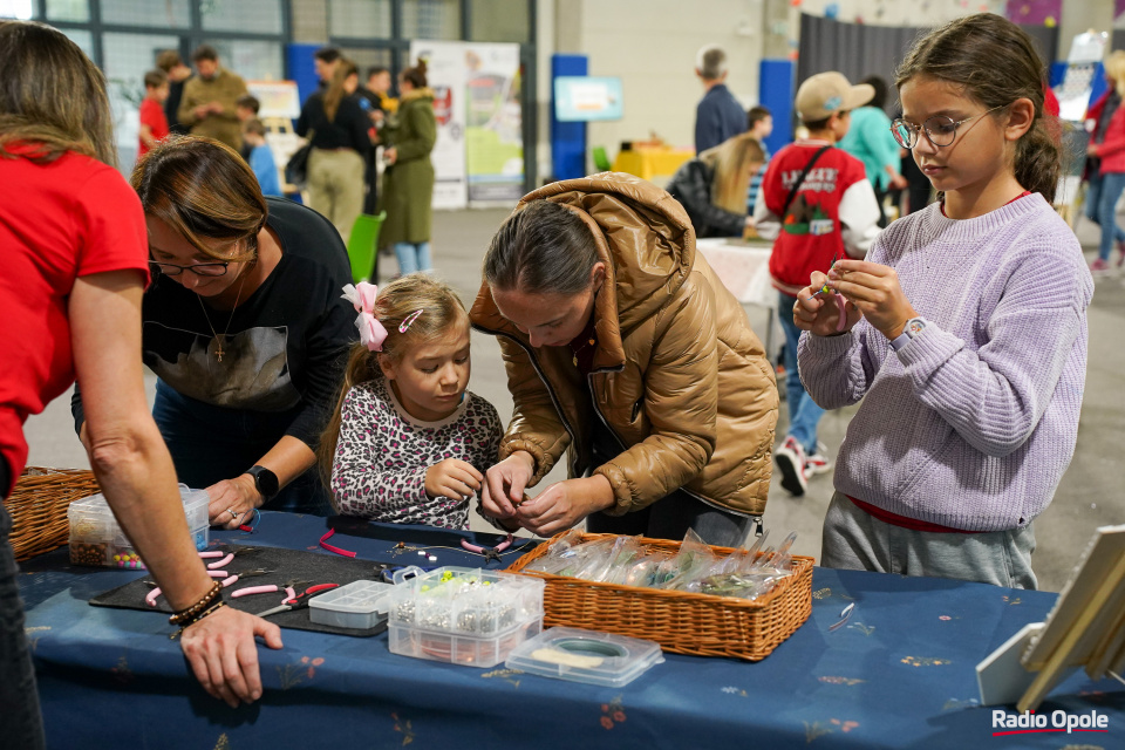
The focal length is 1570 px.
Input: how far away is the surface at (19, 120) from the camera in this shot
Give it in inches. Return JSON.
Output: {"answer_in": 81.3}
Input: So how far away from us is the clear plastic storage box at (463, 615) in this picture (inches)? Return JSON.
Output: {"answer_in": 84.5}
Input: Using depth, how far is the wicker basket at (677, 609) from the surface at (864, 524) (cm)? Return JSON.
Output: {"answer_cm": 50.5}
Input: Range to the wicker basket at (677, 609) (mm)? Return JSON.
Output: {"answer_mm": 2154}
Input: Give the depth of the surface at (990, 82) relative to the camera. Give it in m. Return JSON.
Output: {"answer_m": 2.297}
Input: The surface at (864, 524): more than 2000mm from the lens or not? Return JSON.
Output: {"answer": true}
